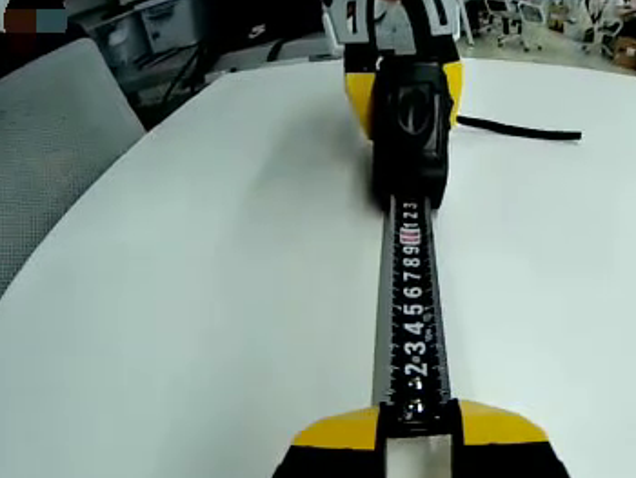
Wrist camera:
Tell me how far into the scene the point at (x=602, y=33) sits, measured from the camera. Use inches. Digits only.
124.0
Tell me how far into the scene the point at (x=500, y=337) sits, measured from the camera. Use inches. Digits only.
6.0
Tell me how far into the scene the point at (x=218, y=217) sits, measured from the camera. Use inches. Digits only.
10.3
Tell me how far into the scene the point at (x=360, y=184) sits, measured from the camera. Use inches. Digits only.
10.4
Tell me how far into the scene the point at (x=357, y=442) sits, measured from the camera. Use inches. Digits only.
3.3
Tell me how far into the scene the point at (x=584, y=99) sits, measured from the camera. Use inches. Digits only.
14.4
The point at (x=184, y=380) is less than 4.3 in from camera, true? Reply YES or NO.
NO.
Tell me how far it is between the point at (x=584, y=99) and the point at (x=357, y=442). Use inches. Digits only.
18.7
